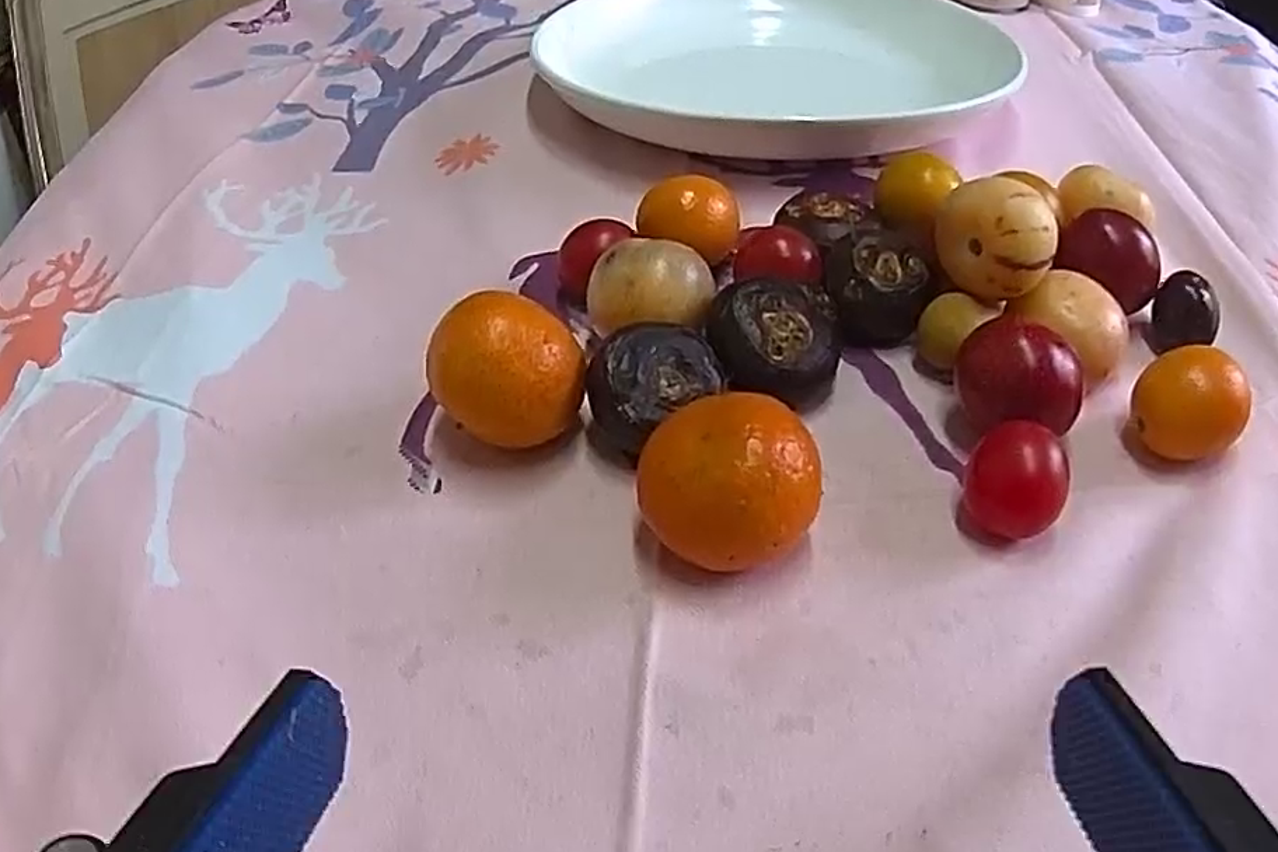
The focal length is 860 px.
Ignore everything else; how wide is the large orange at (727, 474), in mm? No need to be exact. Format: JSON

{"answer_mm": 46}

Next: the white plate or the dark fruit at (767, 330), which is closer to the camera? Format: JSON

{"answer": "dark fruit"}

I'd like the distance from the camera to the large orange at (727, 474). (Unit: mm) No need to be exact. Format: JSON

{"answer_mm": 202}

